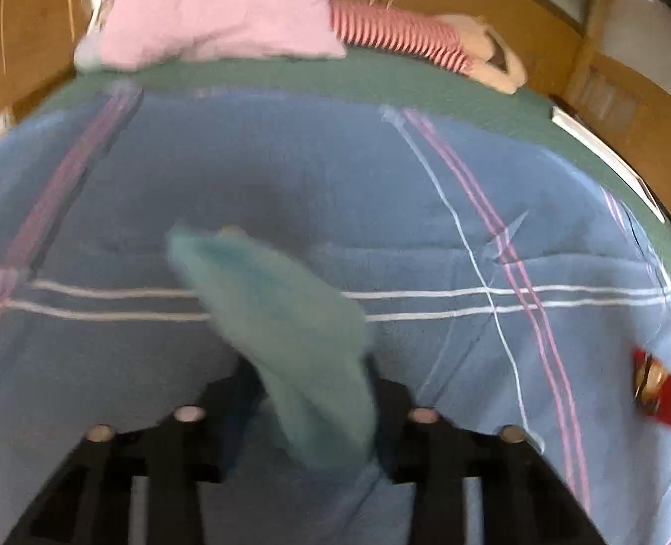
Where in the image do you see the crumpled light blue tissue, and how far from the camera (in cm)?
Answer: (288,331), 10.3 centimetres
Locate the blue plaid blanket and estimate the distance from the camera (cm).
Answer: (368,187), 20.9 centimetres
